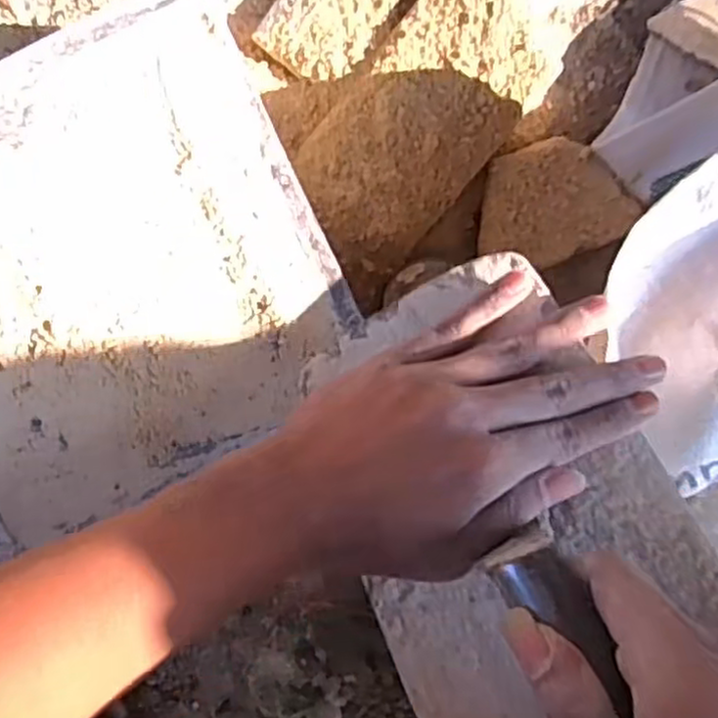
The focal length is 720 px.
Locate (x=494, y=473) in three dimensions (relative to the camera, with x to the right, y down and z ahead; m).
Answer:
(0.050, 0.046, 0.304)

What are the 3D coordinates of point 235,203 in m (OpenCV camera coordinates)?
(-0.064, -0.077, 0.347)

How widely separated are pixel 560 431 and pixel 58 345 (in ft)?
0.778

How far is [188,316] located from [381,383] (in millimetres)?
104

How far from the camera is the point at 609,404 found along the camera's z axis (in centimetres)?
33.7

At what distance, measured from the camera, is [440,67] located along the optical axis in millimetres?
460

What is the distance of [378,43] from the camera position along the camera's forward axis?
458mm

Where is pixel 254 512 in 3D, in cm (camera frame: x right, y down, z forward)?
(-4.5, 6.3, 29.2)

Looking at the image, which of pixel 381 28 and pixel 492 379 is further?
pixel 381 28

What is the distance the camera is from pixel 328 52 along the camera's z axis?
0.453m

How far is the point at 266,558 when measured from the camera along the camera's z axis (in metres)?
0.293

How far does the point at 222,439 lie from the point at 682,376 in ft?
0.807

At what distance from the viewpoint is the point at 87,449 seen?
0.353 meters

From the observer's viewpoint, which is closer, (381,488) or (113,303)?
(381,488)

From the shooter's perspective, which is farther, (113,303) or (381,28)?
(381,28)

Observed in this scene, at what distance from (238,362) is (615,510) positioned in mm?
185

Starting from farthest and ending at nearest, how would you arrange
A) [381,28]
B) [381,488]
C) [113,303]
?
1. [381,28]
2. [113,303]
3. [381,488]

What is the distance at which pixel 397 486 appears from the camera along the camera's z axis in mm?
304

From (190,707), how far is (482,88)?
0.481m

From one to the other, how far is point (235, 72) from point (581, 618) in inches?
10.79

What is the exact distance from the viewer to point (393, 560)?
0.311 m

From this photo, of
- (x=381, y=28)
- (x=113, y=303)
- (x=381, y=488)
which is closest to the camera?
(x=381, y=488)

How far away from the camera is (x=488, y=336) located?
34.8cm
